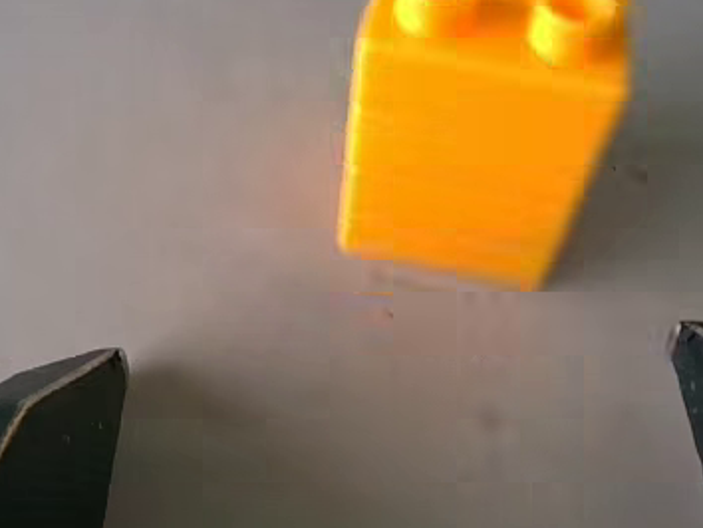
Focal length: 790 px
Prompt: In this picture, how far from the camera is the point at (441, 112), in centimeters?
Response: 9

Prompt: Of the point at (229, 169) and the point at (501, 36), which has the smaller depth?
Response: point at (501, 36)

Prompt: Give me the depth of the point at (636, 445). (Unit: centimeters)
Response: 10

Prompt: Depth of the point at (322, 457) from the viewer, in centimeters?
Response: 10

Prompt: Roughly how far is the point at (636, 445) from the point at (471, 268) in the actual scene, in centimeters?
Response: 3

Prompt: Along the viewing direction, how far away is the point at (257, 243), in centimeters?
Response: 12

